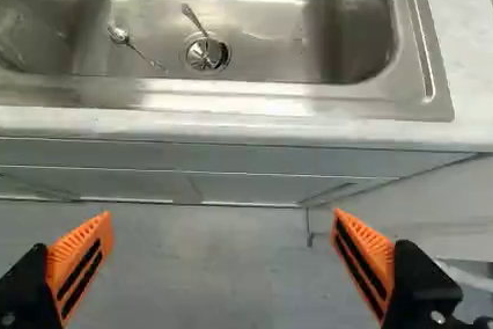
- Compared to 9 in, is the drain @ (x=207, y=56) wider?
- No
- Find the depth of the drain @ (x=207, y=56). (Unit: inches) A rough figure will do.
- That's 23 in.
